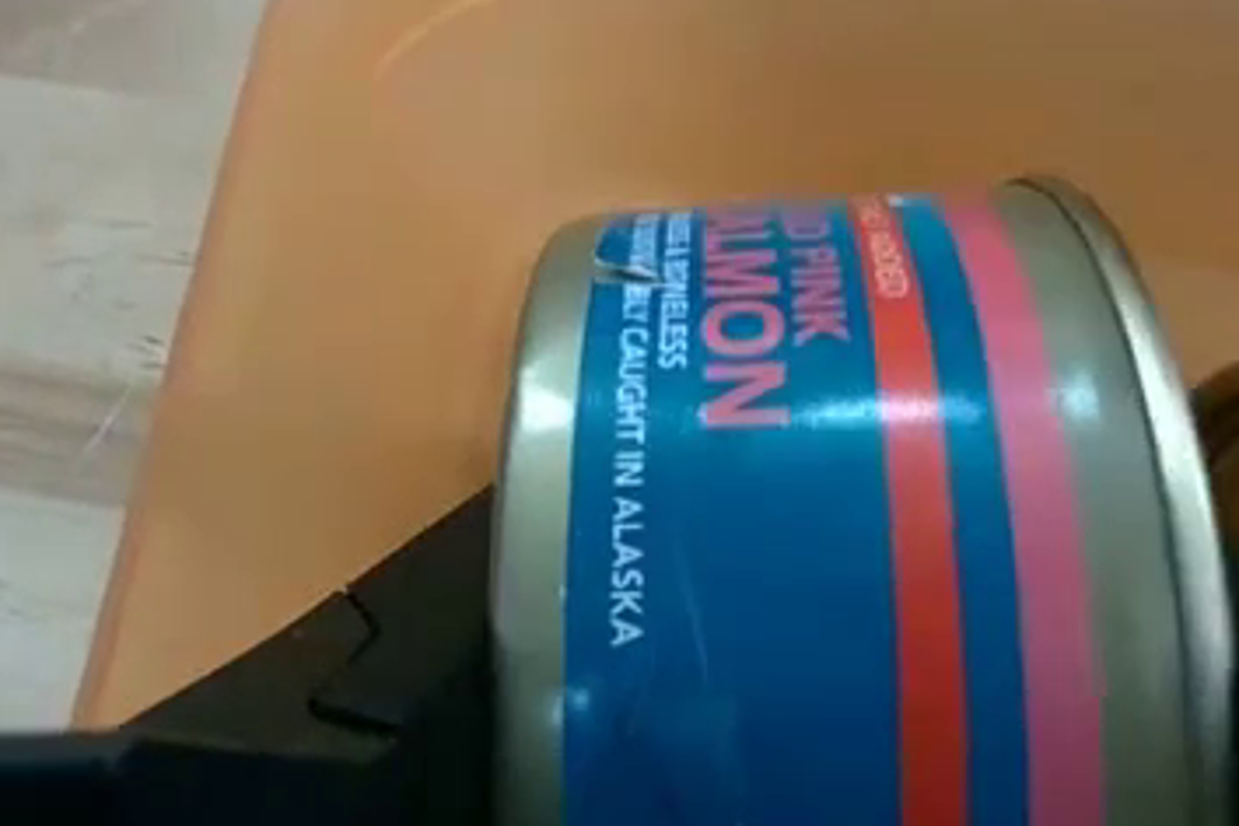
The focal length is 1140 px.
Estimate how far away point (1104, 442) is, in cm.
6.8
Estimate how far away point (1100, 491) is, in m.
0.066
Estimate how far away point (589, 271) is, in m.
0.081
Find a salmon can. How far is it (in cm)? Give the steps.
Pixel: (866, 603)
Edges: (498, 563), (1219, 563)
Size in the image = 1219 - 498 = 721 px
True size ≈ 4.2 cm
Distance from the camera = focal length · true size / size in the image = 1140 · 4.2 / 721 = 6.6 cm
